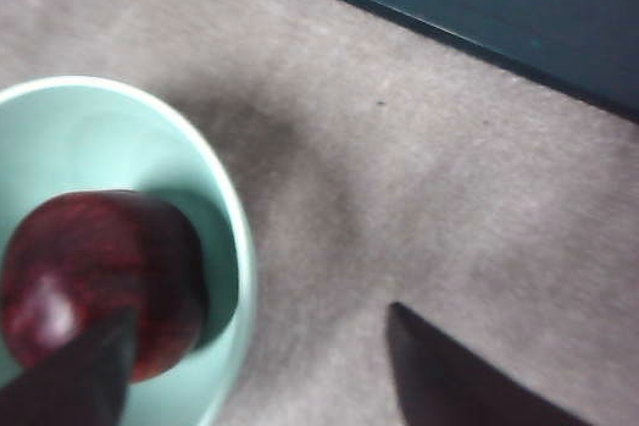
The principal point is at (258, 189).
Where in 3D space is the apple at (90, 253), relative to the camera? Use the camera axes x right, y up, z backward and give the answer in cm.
(-4.5, -1.7, -14.9)
